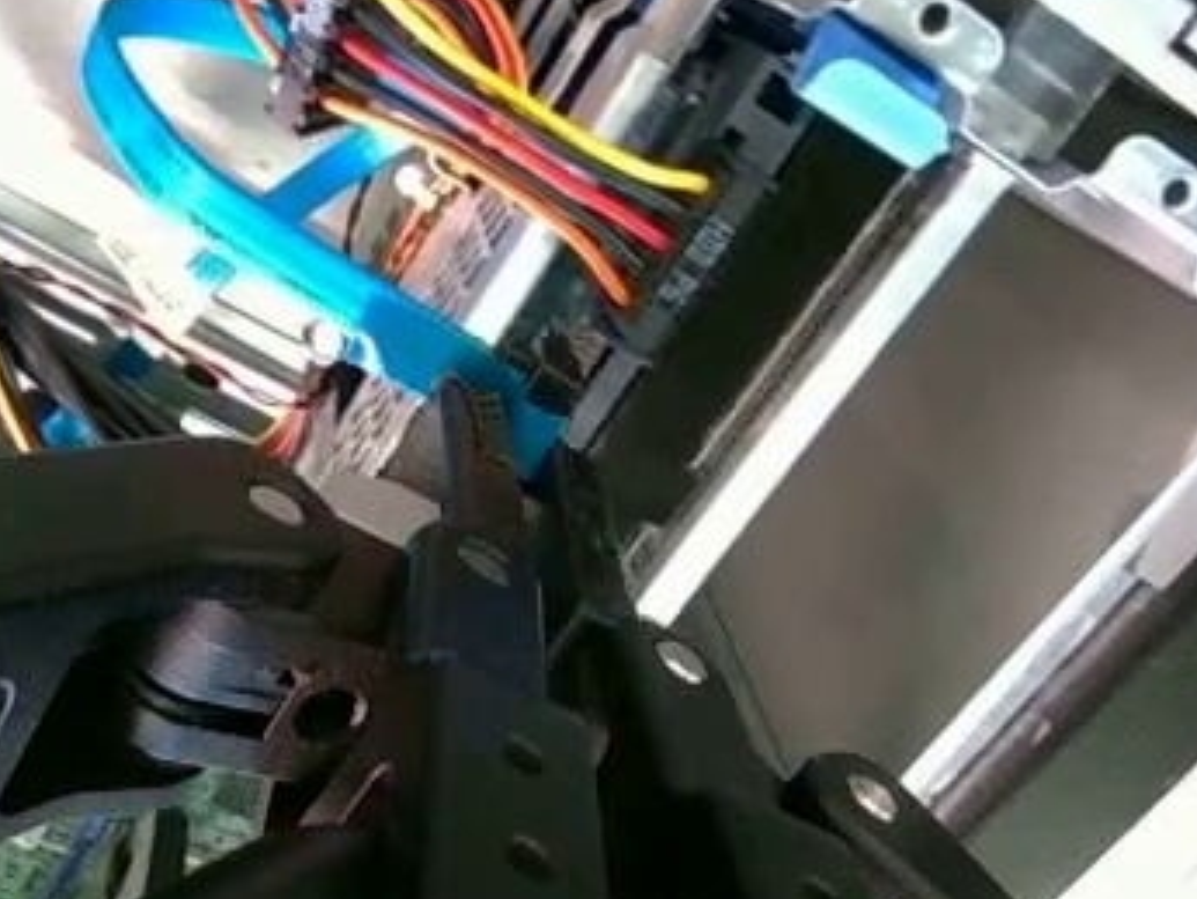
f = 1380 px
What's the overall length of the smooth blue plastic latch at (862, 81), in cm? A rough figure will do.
2
